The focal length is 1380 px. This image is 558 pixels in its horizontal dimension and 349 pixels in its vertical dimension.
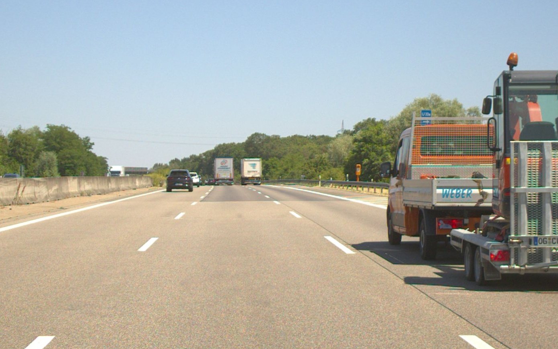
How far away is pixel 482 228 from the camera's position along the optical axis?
2019cm

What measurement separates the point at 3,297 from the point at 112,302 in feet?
4.71

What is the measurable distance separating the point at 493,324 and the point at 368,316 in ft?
4.25

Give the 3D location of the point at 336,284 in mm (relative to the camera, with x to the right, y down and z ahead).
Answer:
(754, 1423, 17963)

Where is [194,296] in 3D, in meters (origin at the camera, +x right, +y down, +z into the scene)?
(-1.00, 1.42, 16.18)

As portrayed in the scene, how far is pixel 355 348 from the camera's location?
11837 mm

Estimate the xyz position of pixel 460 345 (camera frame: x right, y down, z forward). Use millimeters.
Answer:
(1549, 1453, 11818)

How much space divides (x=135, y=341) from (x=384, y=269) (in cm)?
868

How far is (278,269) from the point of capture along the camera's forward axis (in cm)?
2014

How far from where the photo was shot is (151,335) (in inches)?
490

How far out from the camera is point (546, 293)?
16.9 meters

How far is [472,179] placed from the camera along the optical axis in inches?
788

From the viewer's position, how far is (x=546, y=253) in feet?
51.3

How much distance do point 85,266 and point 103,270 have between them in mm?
978

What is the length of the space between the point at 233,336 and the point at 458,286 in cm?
597

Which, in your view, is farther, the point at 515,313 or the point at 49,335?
the point at 515,313

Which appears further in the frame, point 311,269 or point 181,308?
point 311,269

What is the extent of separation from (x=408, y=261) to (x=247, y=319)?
355 inches

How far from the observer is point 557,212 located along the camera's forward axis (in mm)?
15564

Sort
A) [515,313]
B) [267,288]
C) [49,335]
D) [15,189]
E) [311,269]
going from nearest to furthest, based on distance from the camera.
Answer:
1. [49,335]
2. [515,313]
3. [267,288]
4. [311,269]
5. [15,189]

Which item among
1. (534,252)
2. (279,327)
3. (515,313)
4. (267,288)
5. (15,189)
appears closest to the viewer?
(279,327)

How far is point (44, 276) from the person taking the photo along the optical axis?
61.6 ft

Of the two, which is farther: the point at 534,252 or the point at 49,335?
the point at 534,252
